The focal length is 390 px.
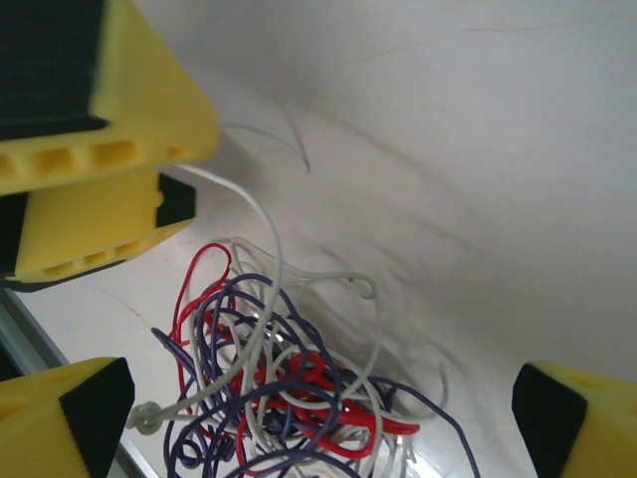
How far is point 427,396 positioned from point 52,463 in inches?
4.76

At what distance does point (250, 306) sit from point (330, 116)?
9.3 centimetres

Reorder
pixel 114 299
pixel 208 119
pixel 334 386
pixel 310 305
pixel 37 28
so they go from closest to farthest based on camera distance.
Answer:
pixel 37 28, pixel 208 119, pixel 334 386, pixel 310 305, pixel 114 299

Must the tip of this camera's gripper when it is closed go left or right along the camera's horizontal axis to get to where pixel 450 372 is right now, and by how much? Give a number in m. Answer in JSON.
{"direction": "right", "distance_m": 0.049}

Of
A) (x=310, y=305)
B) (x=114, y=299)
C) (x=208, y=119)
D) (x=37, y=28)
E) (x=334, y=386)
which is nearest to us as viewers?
(x=37, y=28)

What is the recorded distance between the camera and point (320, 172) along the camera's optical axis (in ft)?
0.57

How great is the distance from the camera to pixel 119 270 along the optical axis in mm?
216

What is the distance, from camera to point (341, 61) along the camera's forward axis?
177 mm

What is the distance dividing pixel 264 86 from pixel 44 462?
17.0 cm

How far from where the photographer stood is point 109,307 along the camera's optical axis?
21.7cm

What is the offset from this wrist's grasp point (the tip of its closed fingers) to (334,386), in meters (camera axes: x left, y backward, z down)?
(-0.005, -0.045, 0.019)

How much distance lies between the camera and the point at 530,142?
0.14m

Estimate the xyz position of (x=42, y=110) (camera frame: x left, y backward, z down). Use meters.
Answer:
(0.049, -0.069, -0.023)

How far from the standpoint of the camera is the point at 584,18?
5.54 inches

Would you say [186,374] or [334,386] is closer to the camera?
[334,386]

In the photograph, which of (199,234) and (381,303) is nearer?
(381,303)

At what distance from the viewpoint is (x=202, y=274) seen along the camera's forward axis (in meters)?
0.19

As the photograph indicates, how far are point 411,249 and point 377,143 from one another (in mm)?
47

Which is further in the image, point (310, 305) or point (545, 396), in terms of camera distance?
point (310, 305)

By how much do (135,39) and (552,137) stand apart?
138mm

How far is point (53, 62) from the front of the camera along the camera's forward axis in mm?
73

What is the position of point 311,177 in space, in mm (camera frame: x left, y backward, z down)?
(3, -177, -28)

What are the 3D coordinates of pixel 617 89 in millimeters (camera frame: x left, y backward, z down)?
(-105, -135, -52)

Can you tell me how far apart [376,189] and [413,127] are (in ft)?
0.10

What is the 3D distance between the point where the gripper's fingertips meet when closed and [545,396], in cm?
4.9

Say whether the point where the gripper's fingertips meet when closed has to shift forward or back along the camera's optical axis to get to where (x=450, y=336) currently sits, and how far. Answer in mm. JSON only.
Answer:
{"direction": "forward", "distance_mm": 53}

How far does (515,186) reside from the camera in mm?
144
